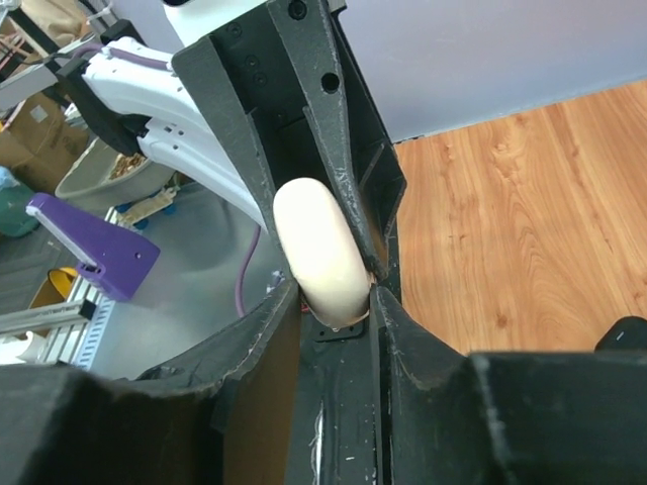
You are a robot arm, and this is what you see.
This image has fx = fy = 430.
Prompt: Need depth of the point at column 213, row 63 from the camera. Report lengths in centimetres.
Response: 18.7 centimetres

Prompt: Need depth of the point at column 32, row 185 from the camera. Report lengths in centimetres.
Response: 283.5 centimetres

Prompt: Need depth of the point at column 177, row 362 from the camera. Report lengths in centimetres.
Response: 8.4 centimetres

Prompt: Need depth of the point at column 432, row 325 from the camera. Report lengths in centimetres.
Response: 51.3 centimetres

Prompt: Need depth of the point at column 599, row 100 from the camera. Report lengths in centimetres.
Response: 60.7 centimetres

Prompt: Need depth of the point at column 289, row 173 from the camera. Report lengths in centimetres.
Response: 21.0 centimetres

